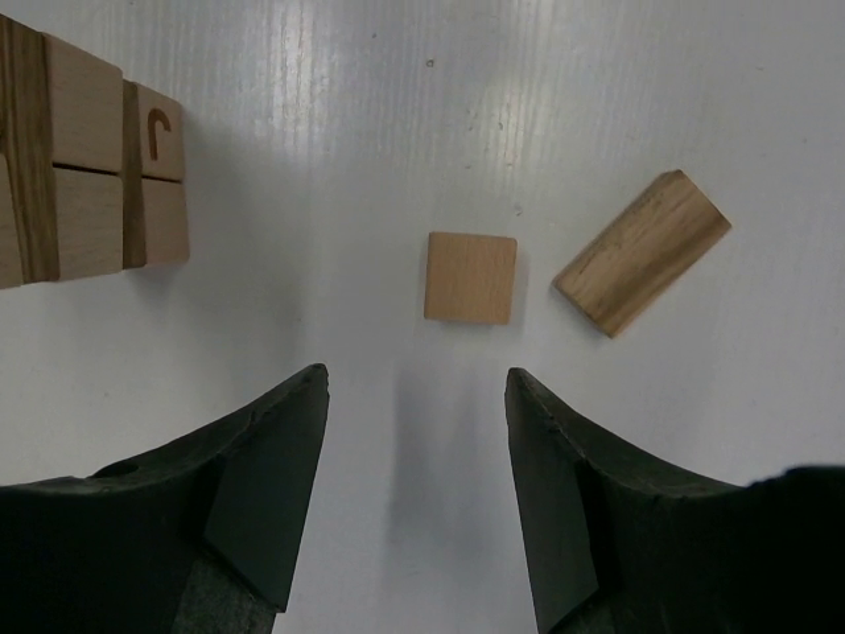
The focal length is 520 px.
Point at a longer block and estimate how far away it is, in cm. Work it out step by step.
Position in the image: (674, 225)
Edge pixels: (583, 311), (703, 194)
Apparent span = sqrt((703 - 583)^2 + (311 - 194)^2) = 168 px
Physical span ≈ 5.9 cm
Depth = focal length * physical span / apparent span = 520 * 5.9 / 168 = 18.3 cm
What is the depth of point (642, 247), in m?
0.188
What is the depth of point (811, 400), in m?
0.211
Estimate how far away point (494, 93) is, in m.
0.193
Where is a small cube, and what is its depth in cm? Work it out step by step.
Position in the image: (470, 278)
Edge pixels: (427, 275), (514, 282)
Apparent span = sqrt((514 - 427)^2 + (282 - 275)^2) = 87 px
Physical span ≈ 2.9 cm
Depth = focal length * physical span / apparent span = 520 * 2.9 / 87 = 17.3 cm
